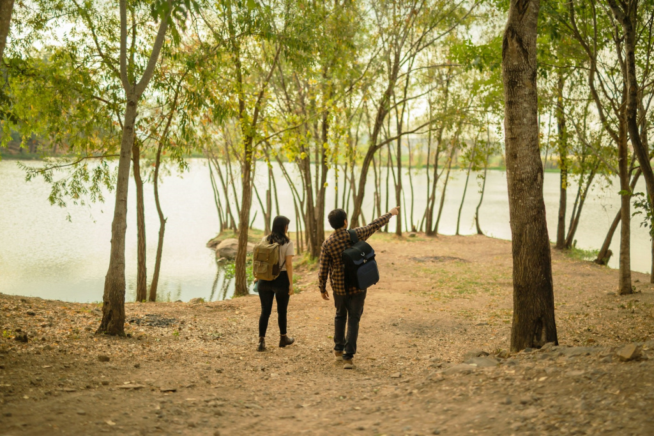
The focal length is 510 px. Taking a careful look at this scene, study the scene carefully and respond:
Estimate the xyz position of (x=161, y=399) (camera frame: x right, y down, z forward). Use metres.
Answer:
(-1.37, 1.50, 4.19)

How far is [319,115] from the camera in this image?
12.2 m

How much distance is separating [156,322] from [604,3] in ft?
30.9

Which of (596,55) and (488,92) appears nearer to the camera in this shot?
(596,55)

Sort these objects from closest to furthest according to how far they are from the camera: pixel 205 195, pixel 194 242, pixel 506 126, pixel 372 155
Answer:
1. pixel 506 126
2. pixel 372 155
3. pixel 194 242
4. pixel 205 195

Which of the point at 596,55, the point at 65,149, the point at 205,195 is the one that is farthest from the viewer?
the point at 205,195

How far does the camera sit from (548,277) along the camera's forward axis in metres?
5.38

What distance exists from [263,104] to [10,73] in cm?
582

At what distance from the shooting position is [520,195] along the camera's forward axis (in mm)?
5344

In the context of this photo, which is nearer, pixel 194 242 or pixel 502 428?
pixel 502 428

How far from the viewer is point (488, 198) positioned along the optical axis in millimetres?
52656

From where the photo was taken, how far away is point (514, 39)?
211 inches

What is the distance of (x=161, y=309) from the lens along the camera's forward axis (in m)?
9.45

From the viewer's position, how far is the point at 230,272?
68.0 ft

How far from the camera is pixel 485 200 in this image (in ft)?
169

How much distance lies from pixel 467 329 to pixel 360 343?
1.86 m

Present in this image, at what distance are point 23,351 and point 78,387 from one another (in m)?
1.44

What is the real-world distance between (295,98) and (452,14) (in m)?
5.39

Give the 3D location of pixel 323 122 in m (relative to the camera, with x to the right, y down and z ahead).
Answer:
(-0.10, -2.69, 14.27)

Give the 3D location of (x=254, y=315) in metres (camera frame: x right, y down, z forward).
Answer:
(-1.32, 1.76, 9.23)

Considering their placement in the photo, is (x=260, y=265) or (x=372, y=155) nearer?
(x=260, y=265)

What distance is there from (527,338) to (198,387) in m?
3.41

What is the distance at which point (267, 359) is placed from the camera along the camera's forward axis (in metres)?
6.08
